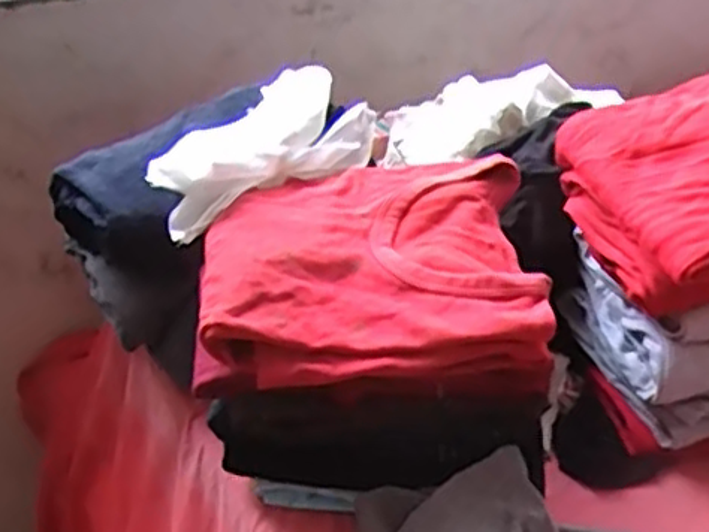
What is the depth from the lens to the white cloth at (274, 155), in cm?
74.6
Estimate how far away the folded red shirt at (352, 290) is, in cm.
64.0
